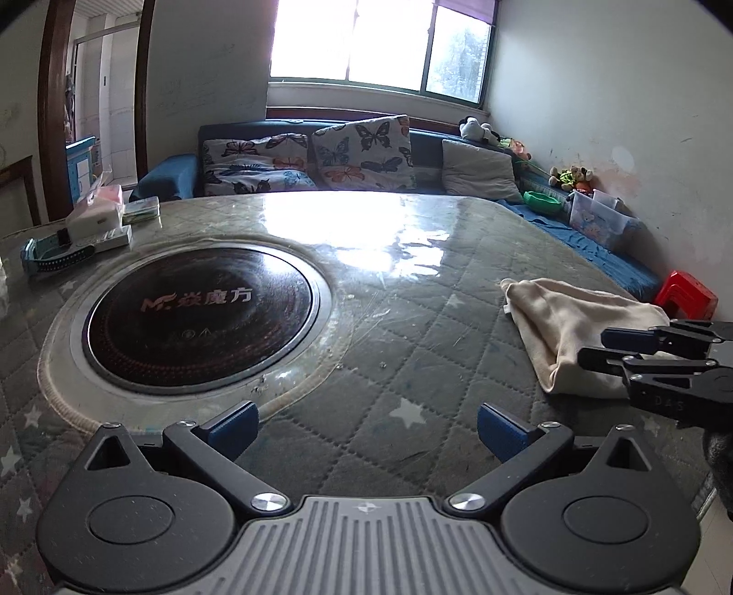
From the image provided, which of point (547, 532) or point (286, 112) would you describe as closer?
point (547, 532)

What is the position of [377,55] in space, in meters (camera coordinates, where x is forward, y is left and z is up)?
(2.194, -0.074, 2.222)

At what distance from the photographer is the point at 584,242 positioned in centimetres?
158.9

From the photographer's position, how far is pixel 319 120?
188.1 cm

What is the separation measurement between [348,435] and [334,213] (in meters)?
0.381

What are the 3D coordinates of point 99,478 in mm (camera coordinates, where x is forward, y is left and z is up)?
(54, 63, -37)

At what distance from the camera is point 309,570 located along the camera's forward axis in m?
0.045

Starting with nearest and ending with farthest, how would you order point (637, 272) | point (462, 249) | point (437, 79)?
point (462, 249) → point (637, 272) → point (437, 79)

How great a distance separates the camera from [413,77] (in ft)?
7.841

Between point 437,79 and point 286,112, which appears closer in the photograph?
point 286,112

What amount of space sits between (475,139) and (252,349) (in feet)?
8.110

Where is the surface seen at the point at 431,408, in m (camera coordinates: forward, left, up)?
(0.215, -0.041, -0.056)

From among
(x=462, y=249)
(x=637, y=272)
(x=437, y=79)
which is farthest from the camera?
(x=437, y=79)

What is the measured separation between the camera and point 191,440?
0.082m

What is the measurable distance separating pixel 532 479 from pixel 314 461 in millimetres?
133

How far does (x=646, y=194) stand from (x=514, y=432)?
2.258m

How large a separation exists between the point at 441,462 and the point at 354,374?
85mm

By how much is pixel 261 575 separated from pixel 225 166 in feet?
6.106

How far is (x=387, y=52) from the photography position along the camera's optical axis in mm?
2193

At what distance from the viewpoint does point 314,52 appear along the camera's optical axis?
2.051 metres

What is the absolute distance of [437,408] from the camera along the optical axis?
8.43 inches

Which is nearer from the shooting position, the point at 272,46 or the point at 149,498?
the point at 149,498

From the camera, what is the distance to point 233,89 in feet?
5.020
